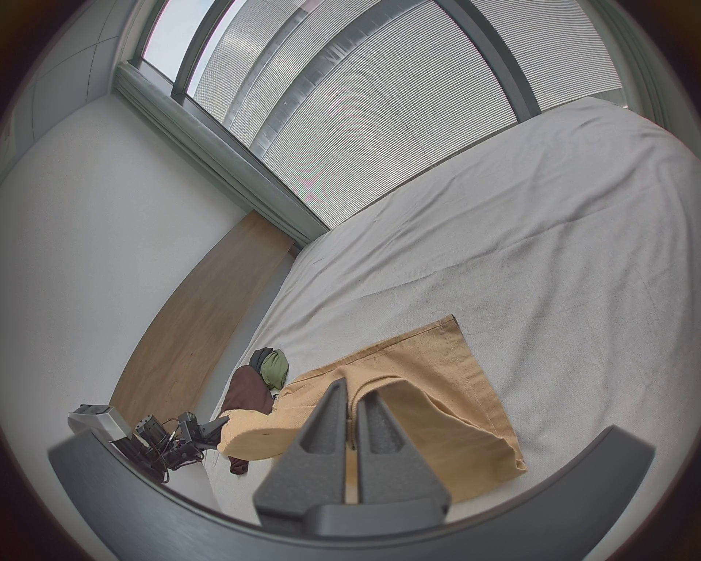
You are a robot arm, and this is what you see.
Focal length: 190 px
The image puts the spot at pixel [307, 319] at a depth of 62.7 cm.
Of the two, the spot at pixel [263, 131] and the spot at pixel [397, 214], the farther is the spot at pixel [263, 131].
Along the camera's viewing axis, the spot at pixel [385, 191] is 104.8 cm out.
